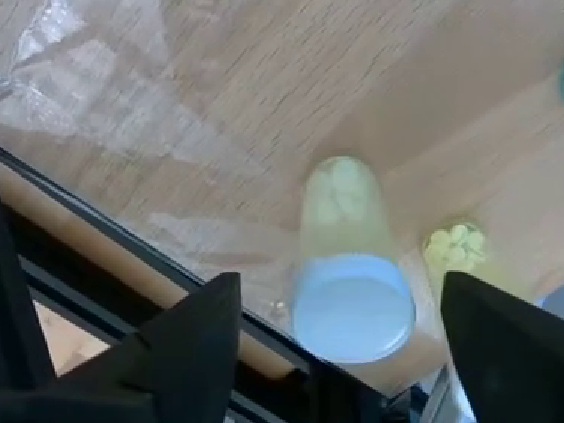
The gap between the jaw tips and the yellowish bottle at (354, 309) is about 0.006 metres.
